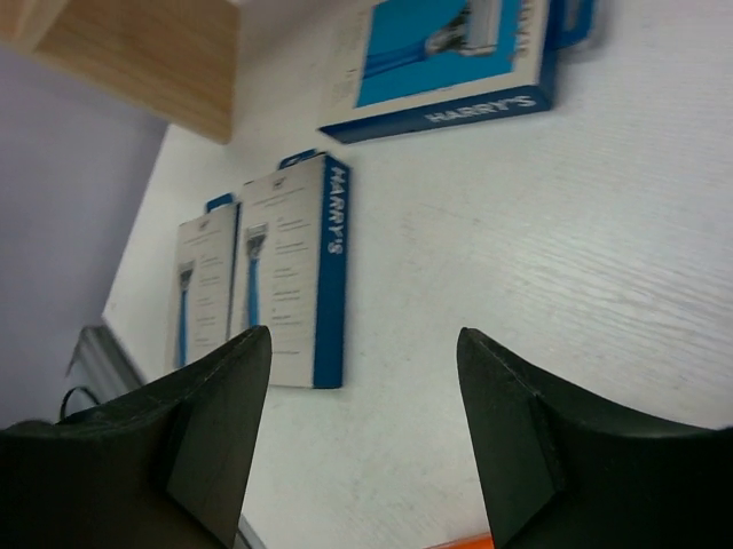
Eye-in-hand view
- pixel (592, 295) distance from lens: 0.252 m
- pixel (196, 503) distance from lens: 0.087 m
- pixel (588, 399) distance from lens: 0.083 m
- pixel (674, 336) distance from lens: 0.224 m
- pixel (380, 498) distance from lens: 0.315 m
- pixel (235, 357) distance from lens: 0.113 m
